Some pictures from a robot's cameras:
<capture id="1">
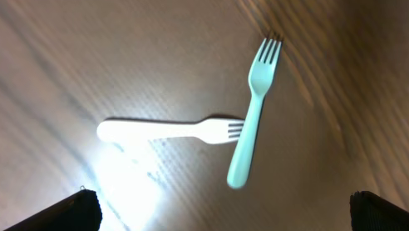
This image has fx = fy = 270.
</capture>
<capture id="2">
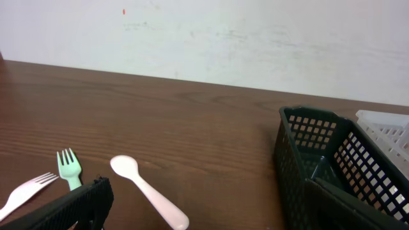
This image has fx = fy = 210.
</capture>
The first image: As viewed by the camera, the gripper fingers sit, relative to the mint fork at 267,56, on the left.
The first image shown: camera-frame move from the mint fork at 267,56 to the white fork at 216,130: 52 mm to the left, 76 mm down and 16 mm forward
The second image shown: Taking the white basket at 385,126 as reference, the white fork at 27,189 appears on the left side in the photo.
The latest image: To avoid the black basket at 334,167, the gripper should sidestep left.
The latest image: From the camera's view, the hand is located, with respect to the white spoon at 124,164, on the right.
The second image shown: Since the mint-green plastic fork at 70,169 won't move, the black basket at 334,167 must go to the left in the image to meet it.
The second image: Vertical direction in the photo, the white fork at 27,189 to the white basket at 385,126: up.
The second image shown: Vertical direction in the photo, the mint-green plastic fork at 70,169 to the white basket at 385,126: up.
